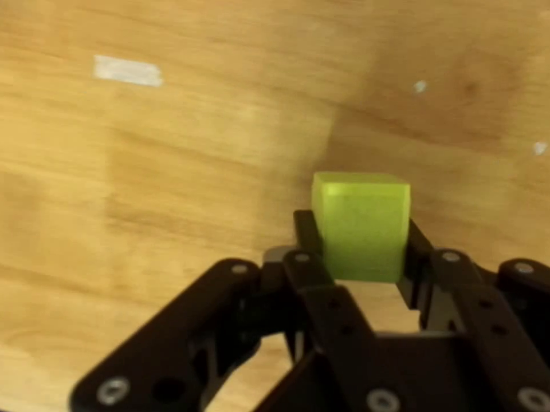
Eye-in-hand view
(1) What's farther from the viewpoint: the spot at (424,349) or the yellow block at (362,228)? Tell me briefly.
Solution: Looks like the yellow block at (362,228).
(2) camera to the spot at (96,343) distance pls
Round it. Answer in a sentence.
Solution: The camera is 37 centimeters from the spot at (96,343).
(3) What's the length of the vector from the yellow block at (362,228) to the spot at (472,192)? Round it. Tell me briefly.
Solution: Straight line: 17 centimeters.
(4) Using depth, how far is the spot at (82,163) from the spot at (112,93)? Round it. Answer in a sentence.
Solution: I get 6 centimeters.
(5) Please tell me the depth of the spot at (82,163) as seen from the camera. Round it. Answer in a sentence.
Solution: It's roughly 32 centimeters from the lens.
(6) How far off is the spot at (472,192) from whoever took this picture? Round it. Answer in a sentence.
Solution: Its depth is about 28 centimeters.
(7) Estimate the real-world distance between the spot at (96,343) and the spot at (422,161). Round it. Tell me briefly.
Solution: roughly 31 centimeters
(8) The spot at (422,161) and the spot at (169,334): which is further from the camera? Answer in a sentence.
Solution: The spot at (422,161) sits farther back.
